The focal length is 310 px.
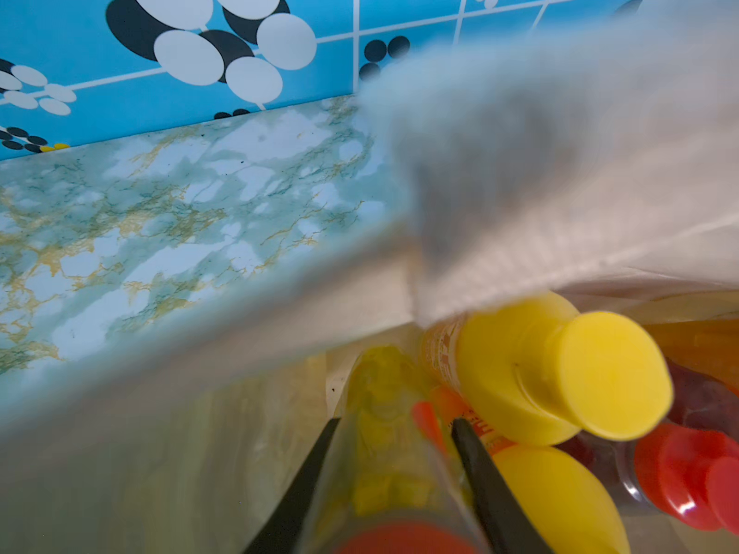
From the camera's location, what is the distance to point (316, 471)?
0.251 feet

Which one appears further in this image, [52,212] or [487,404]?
[52,212]

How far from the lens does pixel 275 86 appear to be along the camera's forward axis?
33.8cm

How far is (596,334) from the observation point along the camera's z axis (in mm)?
79

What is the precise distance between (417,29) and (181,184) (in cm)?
29.4

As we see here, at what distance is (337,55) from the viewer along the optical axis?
0.321 m

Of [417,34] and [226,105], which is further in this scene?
[226,105]

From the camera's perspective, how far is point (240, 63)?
1.012ft

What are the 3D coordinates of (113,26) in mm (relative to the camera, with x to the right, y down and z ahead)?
(-211, -195, 263)

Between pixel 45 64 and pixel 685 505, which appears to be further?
pixel 45 64

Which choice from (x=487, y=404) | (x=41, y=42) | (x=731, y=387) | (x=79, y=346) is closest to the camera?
(x=487, y=404)

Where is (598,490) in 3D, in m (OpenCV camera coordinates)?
(0.078, 0.068, 0.103)

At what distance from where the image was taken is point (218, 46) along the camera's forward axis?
290 millimetres

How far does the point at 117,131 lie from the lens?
1.155 ft

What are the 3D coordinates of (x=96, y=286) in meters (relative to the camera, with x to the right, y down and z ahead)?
(-0.266, 0.008, 0.325)

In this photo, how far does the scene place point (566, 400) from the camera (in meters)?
0.079

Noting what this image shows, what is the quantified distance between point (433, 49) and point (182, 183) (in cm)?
30.8

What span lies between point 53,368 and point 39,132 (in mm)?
224

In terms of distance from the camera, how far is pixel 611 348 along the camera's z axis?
7.8cm

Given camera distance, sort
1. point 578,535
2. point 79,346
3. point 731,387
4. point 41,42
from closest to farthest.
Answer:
point 578,535
point 731,387
point 41,42
point 79,346

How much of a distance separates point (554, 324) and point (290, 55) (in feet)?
1.129

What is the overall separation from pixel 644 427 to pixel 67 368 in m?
0.422
